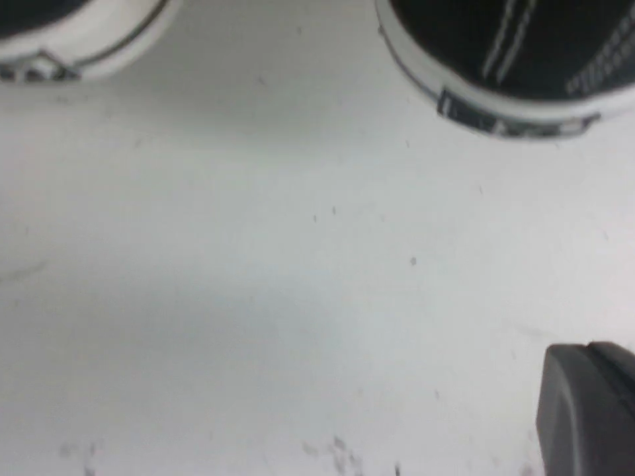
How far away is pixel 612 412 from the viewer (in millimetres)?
89

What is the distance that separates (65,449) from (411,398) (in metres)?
0.121

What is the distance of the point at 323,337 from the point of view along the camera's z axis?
0.669 feet

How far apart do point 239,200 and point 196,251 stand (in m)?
0.023

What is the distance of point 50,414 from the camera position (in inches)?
8.37

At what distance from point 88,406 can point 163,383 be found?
0.092 ft

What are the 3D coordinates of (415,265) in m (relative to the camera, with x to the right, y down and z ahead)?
(0.033, 0.009, 0.202)

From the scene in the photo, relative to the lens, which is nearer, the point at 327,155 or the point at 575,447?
the point at 575,447

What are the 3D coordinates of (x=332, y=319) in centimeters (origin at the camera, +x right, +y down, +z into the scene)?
(0.5, 2.8, 20.4)

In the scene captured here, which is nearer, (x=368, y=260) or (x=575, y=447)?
(x=575, y=447)

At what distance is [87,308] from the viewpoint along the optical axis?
0.700 feet

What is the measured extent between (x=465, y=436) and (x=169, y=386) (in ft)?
0.335

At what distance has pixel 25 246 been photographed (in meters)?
0.217

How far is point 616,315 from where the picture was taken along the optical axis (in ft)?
0.641

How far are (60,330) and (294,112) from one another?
112 mm

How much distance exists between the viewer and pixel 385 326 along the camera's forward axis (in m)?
0.202

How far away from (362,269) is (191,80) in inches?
3.51

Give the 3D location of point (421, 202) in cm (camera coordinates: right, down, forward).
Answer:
(3.5, -1.2, 20.3)

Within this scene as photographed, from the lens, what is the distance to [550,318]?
0.197 metres

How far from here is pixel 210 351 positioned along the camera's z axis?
0.208m
